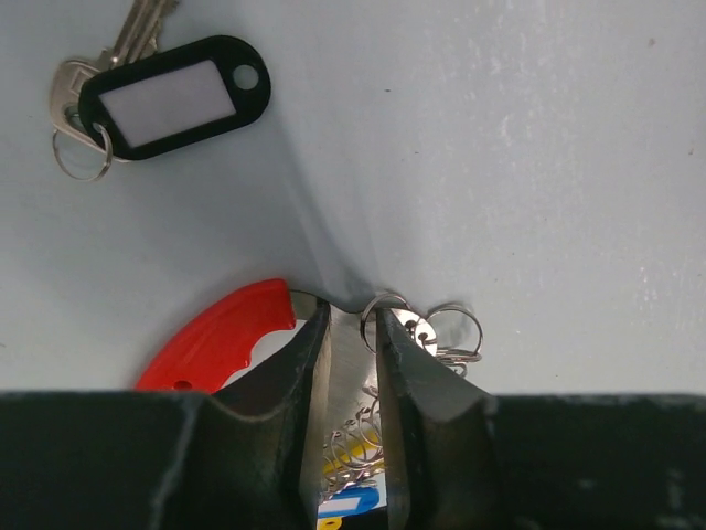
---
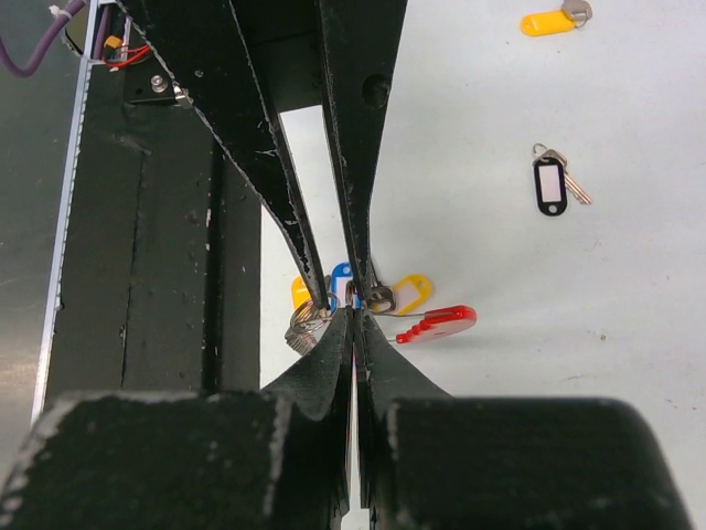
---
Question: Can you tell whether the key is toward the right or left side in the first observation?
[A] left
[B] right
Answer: [A] left

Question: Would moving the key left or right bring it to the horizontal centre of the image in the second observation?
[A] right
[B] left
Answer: [B] left

